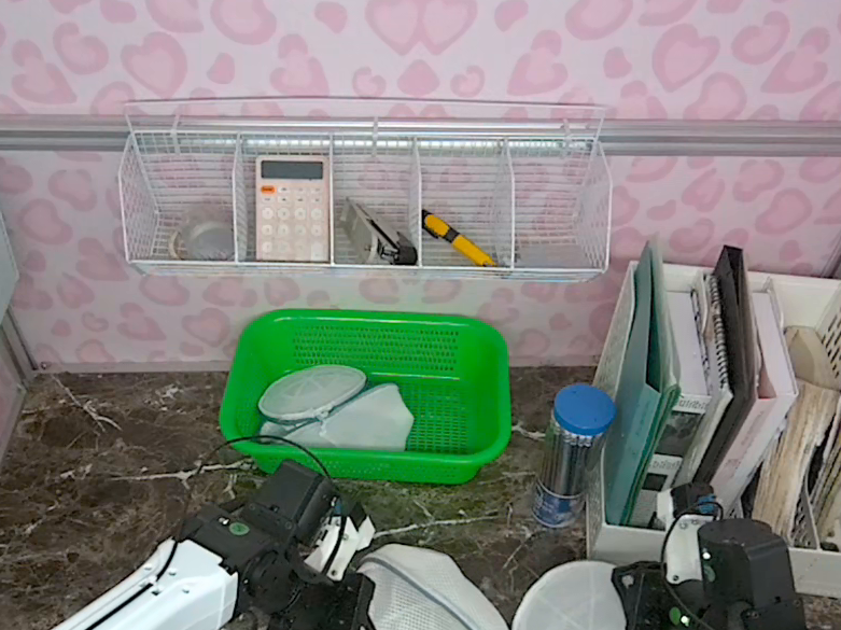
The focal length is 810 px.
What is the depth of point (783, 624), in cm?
63.2
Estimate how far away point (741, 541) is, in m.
0.640
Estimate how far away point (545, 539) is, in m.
1.033
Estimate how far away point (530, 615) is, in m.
0.902
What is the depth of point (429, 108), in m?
0.971
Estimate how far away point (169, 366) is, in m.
1.258
